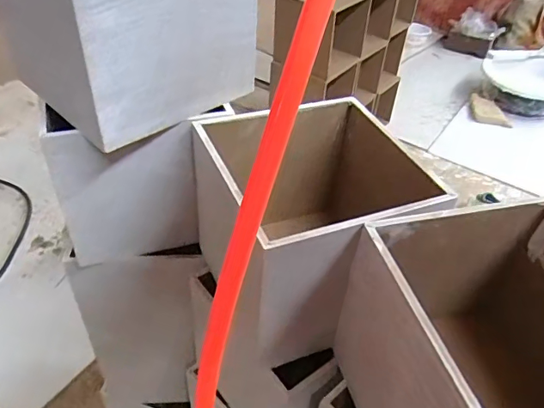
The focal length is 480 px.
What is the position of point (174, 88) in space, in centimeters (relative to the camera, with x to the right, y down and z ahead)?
(-5.5, -6.5, 27.4)

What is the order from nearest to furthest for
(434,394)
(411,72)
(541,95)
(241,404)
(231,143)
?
(434,394) < (231,143) < (241,404) < (541,95) < (411,72)

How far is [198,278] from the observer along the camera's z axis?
1.111 ft

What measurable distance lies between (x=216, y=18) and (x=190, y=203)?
128 mm

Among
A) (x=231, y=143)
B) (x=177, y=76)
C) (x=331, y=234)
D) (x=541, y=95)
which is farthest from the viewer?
(x=541, y=95)

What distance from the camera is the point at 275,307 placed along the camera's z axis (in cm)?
25.3

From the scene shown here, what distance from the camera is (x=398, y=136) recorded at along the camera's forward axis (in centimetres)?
104.7

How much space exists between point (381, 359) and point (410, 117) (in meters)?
0.945

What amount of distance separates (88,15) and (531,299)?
0.931 feet

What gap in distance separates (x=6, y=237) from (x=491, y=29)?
1369 mm

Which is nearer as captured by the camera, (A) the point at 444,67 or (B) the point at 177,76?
(B) the point at 177,76

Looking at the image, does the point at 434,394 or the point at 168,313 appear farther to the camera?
the point at 168,313

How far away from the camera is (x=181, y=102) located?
28.3 cm

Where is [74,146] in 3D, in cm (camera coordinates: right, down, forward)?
(-11.3, -3.3, 28.0)

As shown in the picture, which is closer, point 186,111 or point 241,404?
point 186,111

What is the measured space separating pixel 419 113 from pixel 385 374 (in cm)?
99.1

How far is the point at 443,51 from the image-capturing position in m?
1.409

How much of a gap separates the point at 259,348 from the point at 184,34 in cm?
17.5

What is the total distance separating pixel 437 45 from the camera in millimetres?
1427

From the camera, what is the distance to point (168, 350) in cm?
42.9

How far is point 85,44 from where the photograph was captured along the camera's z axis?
22.3 cm

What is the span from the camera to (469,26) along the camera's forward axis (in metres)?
1.408

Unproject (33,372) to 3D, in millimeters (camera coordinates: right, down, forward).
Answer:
(-300, 212, 617)
